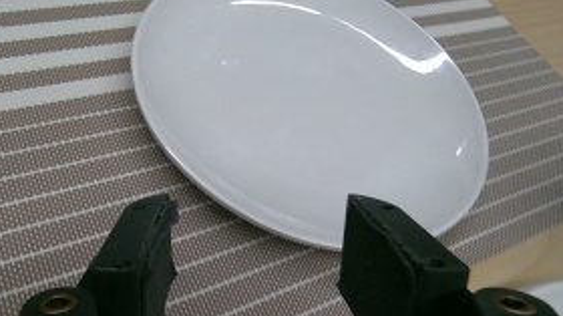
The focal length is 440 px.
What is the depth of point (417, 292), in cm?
7.2
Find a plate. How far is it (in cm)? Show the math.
Location: (306, 101)
Edge pixels: (146, 13), (474, 201)
Size in pixels = √((474 − 146)² + (201 − 13)²) = 378 px
True size ≈ 19.8 cm
Depth = focal length × true size ÷ size in pixels = 440 × 19.8 ÷ 378 = 23.0 cm
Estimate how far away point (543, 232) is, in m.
0.247
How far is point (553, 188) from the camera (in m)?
0.266
